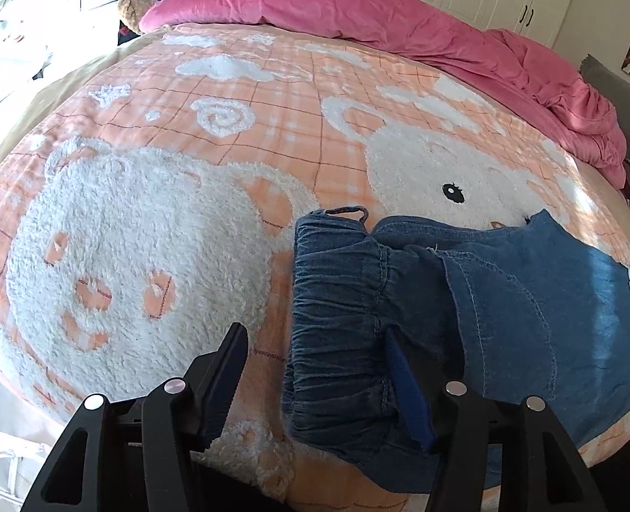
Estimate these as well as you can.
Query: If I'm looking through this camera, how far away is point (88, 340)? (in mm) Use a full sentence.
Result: The z-distance from the camera to point (88, 340) is 117 mm.
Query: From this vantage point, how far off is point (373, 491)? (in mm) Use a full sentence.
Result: Relative to the camera, point (373, 491) sits at a depth of 112 mm.
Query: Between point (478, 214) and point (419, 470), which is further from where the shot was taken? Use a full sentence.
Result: Between point (419, 470) and point (478, 214), the more distant from the lens is point (478, 214).
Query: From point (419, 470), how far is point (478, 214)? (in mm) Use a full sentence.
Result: Measured point to point, point (419, 470) and point (478, 214) are 229 mm apart.
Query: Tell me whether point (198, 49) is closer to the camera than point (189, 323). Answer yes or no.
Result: No
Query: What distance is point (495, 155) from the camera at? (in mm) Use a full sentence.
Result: The camera sees point (495, 155) at a depth of 341 mm.
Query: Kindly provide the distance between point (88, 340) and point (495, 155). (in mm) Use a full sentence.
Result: Point (88, 340) and point (495, 155) are 485 mm apart.
